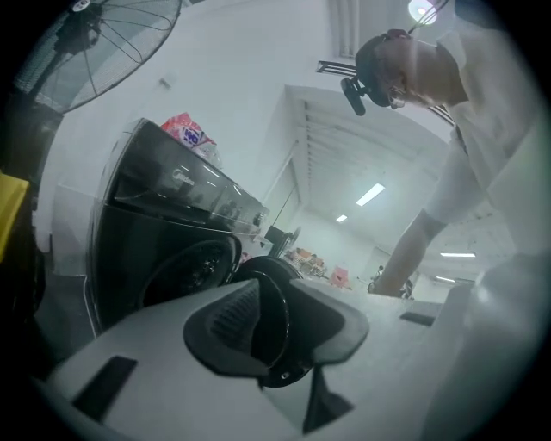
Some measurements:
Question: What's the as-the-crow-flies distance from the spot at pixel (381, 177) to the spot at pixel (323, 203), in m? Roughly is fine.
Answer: Approximately 3.00 m.

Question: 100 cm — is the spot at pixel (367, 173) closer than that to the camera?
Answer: no

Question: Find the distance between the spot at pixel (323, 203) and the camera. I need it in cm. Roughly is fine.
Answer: I'd estimate 510 cm.

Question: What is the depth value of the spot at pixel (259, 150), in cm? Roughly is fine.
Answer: Around 155 cm.

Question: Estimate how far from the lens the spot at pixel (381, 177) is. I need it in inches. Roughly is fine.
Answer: I'd estimate 83 in.

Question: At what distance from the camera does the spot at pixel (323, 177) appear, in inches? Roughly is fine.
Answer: Looks like 134 in.

